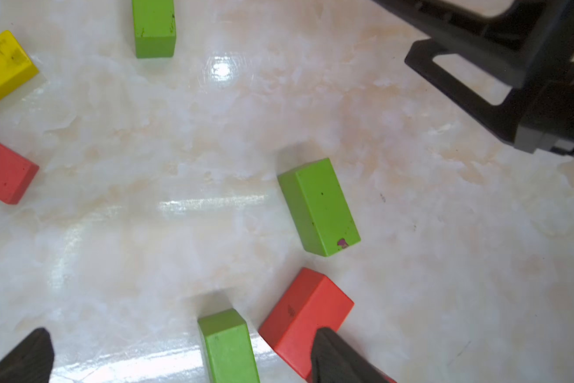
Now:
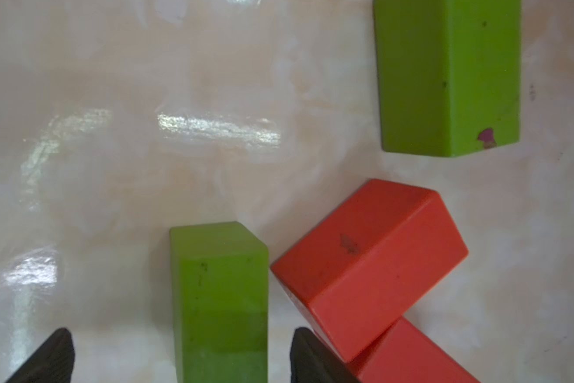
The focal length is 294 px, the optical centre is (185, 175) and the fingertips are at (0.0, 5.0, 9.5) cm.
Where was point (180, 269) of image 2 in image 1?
[206, 341]
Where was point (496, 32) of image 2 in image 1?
[329, 195]
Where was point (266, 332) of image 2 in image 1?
[256, 368]
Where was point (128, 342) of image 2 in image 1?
out of view
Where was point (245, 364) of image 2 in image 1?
out of view
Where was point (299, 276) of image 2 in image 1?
[269, 333]
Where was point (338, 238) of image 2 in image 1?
[286, 308]
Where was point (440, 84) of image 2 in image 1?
[311, 223]
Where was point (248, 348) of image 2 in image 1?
[248, 378]
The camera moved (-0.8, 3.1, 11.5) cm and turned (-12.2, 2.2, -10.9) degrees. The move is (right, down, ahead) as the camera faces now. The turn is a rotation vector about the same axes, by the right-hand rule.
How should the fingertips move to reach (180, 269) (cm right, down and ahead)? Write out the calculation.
Match in image 1: (206, 341)
Lens distortion: small, but non-square pixels can throw off triangulation
Depth by eye ≈ 8.7 cm
Right of the camera ≈ -0.1 cm
Down from the camera ≈ 2.6 cm
From the fingertips = (right, down, depth) - fingertips = (-0.1, 2.6, 8.7) - (0.0, 5.0, 9.5) = (-0.1, -2.4, -0.8) cm
Between the fingers? no
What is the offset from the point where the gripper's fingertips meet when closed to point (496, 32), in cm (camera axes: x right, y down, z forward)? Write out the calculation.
Match in image 1: (329, 195)
Lens distortion: small
Without the rotation = (329, 195) rotated by (12.2, -2.2, 10.9) degrees = (315, 158)
Disparity in x = 315 - 496 = -181 px
Pixels from centre = 315 - 185 = 130 px
Depth = (focal length * move right - pixels from centre * move ahead) / disparity = (294 * (-0.8) - 130 * 11.5) / (-181) = (-235.2 - 1495) / (-181) = -1730.2 / (-181) = 9.6 cm
Right of the camera ≈ 10.2 cm
Down from the camera ≈ -4.4 cm
From the fingertips = (right, down, depth) - fingertips = (10.2, -4.4, 9.6) - (0.0, 5.0, 9.5) = (10.2, -9.4, 0.1) cm
Between the fingers? no
